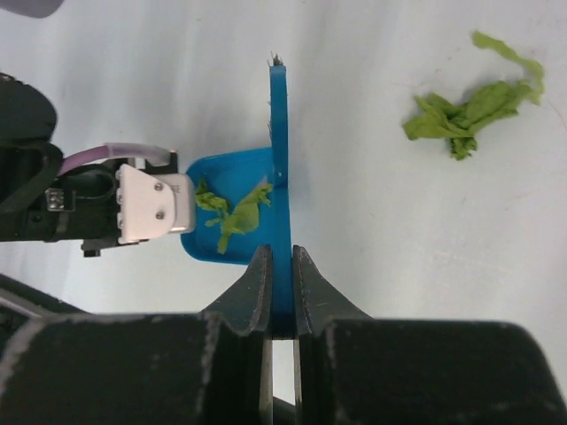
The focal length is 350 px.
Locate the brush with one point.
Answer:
(280, 159)

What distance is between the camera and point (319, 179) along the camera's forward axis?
1.291 ft

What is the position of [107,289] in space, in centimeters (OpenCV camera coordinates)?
(-26.3, 10.8, 50.3)

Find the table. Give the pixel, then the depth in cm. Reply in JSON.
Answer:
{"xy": [372, 266], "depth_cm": 38.2}

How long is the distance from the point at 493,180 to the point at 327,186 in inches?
6.59

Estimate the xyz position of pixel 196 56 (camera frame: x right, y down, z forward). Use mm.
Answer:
(-115, -199, 432)

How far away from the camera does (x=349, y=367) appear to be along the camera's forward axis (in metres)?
0.03

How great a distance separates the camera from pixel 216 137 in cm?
43.1

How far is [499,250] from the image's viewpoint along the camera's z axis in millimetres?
342

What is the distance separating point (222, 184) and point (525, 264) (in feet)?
1.06

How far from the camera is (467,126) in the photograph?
32.2 cm

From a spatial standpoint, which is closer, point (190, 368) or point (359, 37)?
point (190, 368)

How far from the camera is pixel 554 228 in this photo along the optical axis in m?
0.33

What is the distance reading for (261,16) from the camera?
15.84 inches

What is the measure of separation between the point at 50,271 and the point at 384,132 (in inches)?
20.95

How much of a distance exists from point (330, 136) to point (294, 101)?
60 millimetres

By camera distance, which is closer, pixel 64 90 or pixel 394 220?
pixel 394 220

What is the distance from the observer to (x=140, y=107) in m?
0.46

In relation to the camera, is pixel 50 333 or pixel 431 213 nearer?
pixel 50 333
